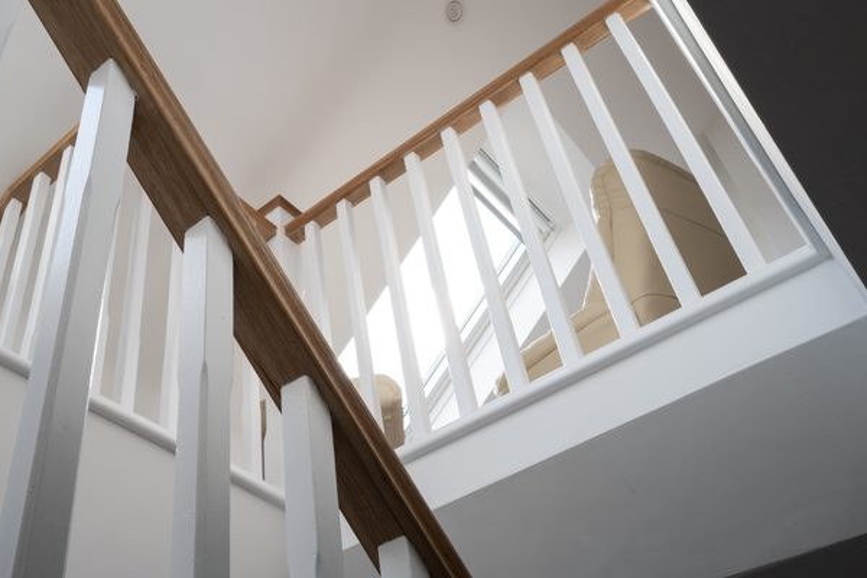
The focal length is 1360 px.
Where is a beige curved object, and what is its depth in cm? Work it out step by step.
Position in the image: (642, 255)
Edge pixels: (503, 393), (697, 185)
Size in pixels = sqrt((697 - 503)**2 + (393 - 185)**2) = 284 px
Real size ~ 96.8 cm
Depth = focal length * real size / size in pixels = 1360 * 96.8 / 284 = 463.5 cm
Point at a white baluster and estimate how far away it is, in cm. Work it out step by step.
Position in the image: (486, 265)
Edge pixels: (445, 129), (520, 386)
Size in pixels = sqrt((520 - 445)**2 + (386 - 129)**2) = 268 px
Real size ~ 78.3 cm
Depth = focal length * real size / size in pixels = 1360 * 78.3 / 268 = 397.3 cm
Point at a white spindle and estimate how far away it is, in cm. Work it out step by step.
Position in the image: (399, 309)
Edge pixels: (376, 177), (422, 434)
Size in pixels = sqrt((422 - 376)**2 + (434 - 177)**2) = 261 px
Real size ~ 80.2 cm
Depth = focal length * real size / size in pixels = 1360 * 80.2 / 261 = 417.9 cm
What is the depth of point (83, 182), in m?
2.37
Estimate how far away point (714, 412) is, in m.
3.36
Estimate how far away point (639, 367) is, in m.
3.51
